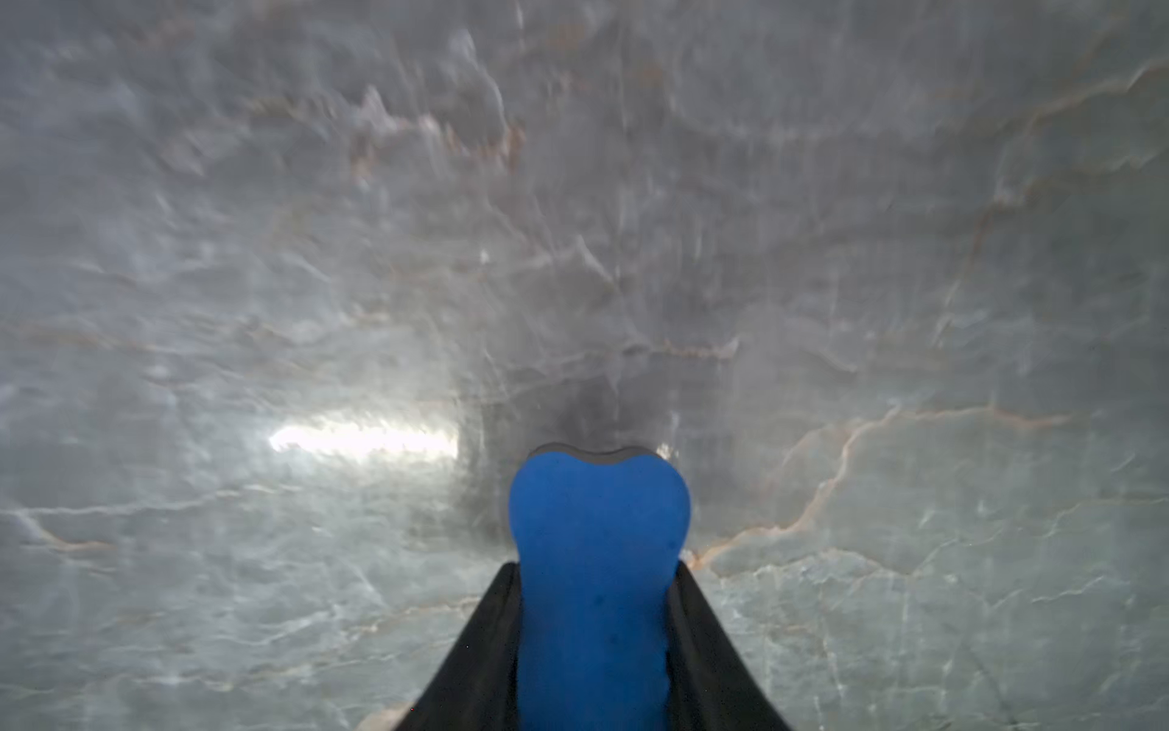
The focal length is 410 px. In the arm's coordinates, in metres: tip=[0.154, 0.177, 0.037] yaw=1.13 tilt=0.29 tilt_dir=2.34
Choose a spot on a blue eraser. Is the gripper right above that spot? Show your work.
Blue eraser: at (598, 507)
Going straight down, the gripper lands at: (589, 589)
Gap right in the picture ≈ 0.001 m
Gap up in the picture ≈ 0.023 m
Picture right, in the arm's axes = (cos(yaw), sin(yaw)) = (cos(1.13), sin(1.13)) = (0.427, 0.904)
Picture up, in the arm's axes = (-sin(yaw), cos(yaw)) = (-0.904, 0.427)
Move = gap right · picture right + gap up · picture up = 0.001 · (0.427, 0.904) + 0.023 · (-0.904, 0.427) = (-0.020, 0.011) m
Target = tip + move = (0.154, 0.177) + (-0.020, 0.011) = (0.134, 0.188) m
Distance to move = √((-0.020)² + 0.011²) = 0.023 m
Lined up (within 0.02 m)? 0.023 ≥ 0.02, so no
